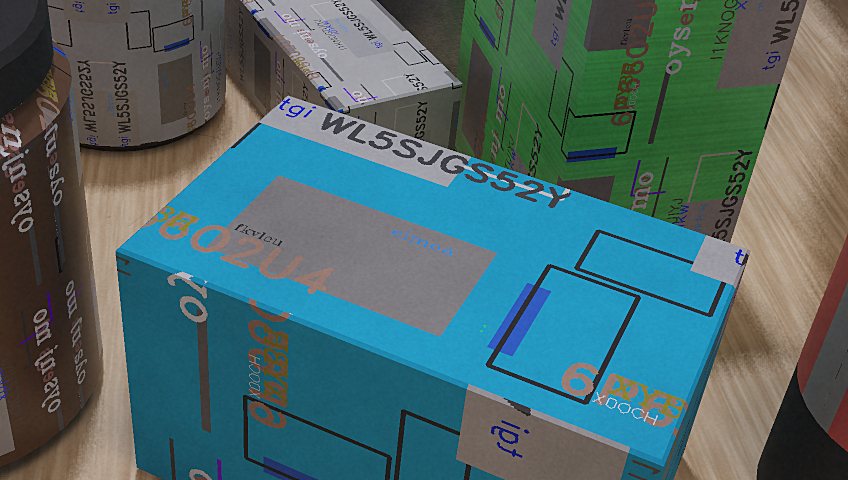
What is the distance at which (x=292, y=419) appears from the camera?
27.1cm

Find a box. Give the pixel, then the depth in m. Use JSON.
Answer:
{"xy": [410, 318], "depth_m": 0.255}

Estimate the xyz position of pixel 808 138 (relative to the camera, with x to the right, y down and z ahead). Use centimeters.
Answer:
(14.9, -3.9, 46.5)

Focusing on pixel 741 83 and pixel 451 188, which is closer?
pixel 451 188

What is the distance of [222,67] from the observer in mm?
431

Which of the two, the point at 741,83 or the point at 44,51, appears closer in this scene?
the point at 44,51

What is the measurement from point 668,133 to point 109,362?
17.2 centimetres

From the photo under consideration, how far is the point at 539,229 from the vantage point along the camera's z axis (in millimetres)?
283

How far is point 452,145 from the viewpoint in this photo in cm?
41.7

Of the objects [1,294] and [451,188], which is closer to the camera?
[1,294]

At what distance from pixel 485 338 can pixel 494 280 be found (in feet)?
0.063

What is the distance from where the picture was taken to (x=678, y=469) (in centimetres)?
32.7

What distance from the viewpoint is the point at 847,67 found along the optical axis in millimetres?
512

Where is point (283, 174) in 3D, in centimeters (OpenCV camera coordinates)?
(-3.4, -1.6, 29.1)

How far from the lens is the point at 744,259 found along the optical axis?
281 mm

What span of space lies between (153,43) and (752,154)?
0.194 meters

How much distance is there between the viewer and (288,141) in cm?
30.2

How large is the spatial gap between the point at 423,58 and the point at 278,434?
175mm
